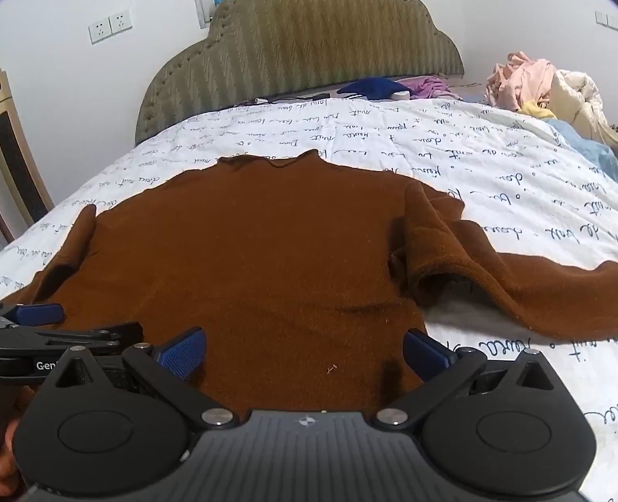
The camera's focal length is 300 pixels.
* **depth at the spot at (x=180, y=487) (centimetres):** 3.3
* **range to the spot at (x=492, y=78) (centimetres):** 83.3
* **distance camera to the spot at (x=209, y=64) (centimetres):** 96.4
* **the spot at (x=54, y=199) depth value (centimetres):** 86.8
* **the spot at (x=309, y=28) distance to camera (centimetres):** 107.7
